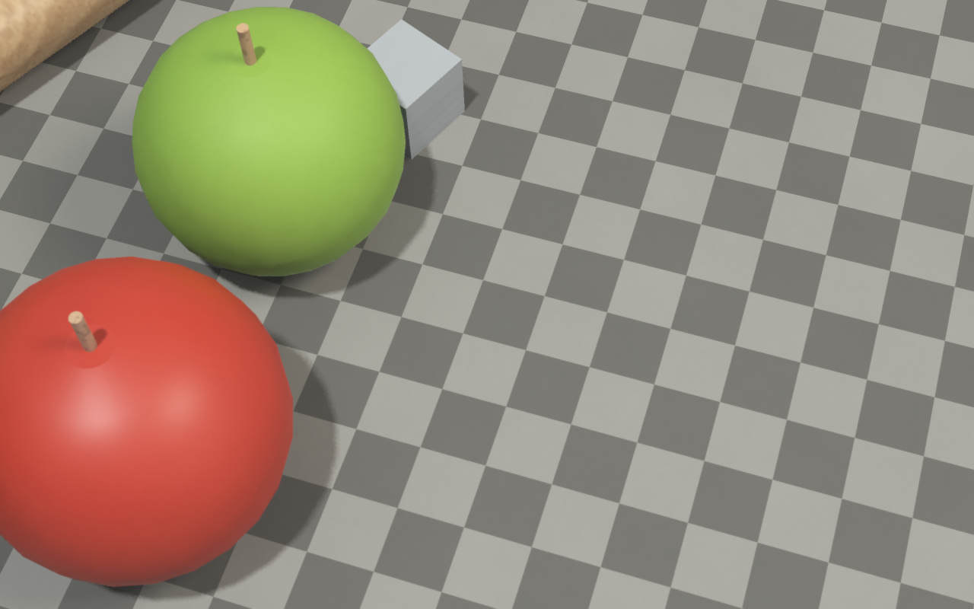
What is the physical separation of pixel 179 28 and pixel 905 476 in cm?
21.3

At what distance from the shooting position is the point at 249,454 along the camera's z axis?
0.27m

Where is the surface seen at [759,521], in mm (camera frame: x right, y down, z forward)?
(57, 46, 308)

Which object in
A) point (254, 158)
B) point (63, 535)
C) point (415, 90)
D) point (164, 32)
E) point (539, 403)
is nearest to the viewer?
point (63, 535)

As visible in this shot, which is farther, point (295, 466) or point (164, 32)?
point (164, 32)

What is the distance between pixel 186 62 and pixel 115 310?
64 millimetres

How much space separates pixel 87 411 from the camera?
26.0 cm

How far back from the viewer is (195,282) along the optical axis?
0.928ft

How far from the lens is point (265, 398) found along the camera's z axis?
0.910 ft

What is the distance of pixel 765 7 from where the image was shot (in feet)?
1.25

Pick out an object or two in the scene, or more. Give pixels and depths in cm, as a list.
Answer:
- cube [421,83]: 34.6 cm

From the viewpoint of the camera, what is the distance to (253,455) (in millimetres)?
275

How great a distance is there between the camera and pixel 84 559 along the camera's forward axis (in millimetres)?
269

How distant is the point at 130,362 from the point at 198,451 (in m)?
0.02

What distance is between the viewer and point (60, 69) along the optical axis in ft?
1.24

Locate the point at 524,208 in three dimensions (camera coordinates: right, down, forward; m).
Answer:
(0.009, -0.023, 0.351)

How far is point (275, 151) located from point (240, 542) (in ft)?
0.27

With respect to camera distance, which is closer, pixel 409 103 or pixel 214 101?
pixel 214 101
